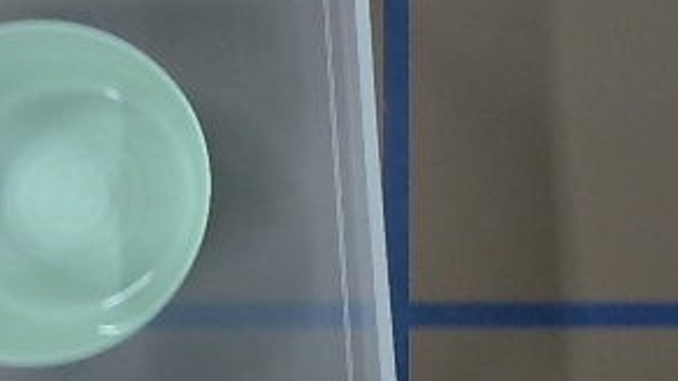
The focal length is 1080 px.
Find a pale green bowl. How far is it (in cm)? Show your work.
Pixel: (35, 193)
Edge pixels: (34, 22), (34, 365)
Size in the image = 365 - 22 = 343 px
Actual size ≈ 11.9 cm
Distance = focal length * actual size / size in the image = 1080 * 11.9 / 343 = 37.5 cm
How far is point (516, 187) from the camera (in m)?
0.419
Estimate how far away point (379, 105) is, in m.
0.421
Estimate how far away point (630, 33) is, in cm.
42.8
